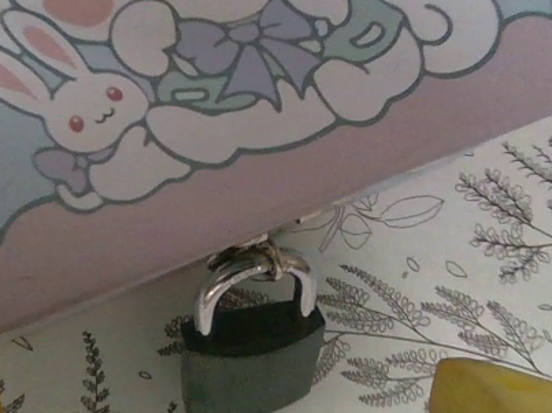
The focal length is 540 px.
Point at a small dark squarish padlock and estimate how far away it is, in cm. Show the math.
Pixel: (251, 345)
Opposite edges: (182, 331), (322, 331)
Span in pixels = 322 - 182 = 140 px
Physical span ≈ 3.1 cm
Depth = focal length · physical span / span in pixels = 540 · 3.1 / 140 = 12.0 cm
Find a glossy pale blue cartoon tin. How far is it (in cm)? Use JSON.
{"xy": [171, 32], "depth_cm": 7.7}
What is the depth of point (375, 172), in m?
0.076
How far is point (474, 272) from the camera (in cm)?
15.3
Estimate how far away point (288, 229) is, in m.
0.149
